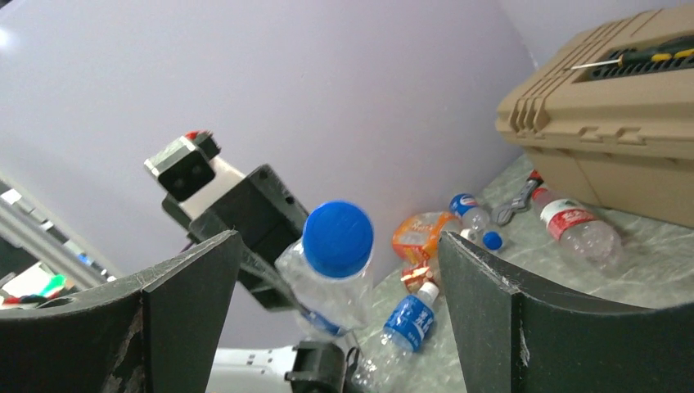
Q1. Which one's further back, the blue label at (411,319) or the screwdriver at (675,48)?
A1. The blue label.

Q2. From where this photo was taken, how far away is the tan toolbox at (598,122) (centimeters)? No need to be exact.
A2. 42 centimeters.

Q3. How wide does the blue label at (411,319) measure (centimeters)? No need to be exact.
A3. 6 centimeters.

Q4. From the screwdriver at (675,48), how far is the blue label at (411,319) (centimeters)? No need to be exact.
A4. 48 centimeters.

